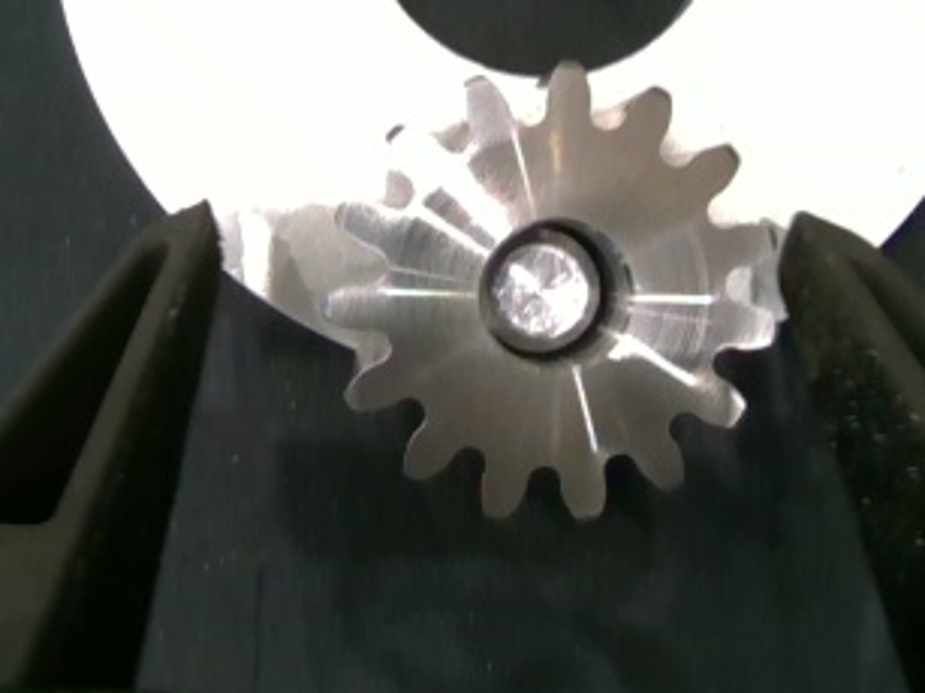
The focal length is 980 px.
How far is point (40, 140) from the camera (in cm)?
14.3
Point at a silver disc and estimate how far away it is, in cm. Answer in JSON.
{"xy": [260, 61], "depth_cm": 13.5}
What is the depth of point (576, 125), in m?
0.112
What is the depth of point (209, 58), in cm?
13.5
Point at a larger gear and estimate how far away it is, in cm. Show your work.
Location: (561, 296)
Endpoints: (408, 470), (663, 161)
Size in pixels = √((663 − 408)² + (470 − 161)²) = 401 px
Physical size ≈ 4.5 cm
Depth = focal length × physical size / size in pixels = 980 × 4.5 / 401 = 11.0 cm
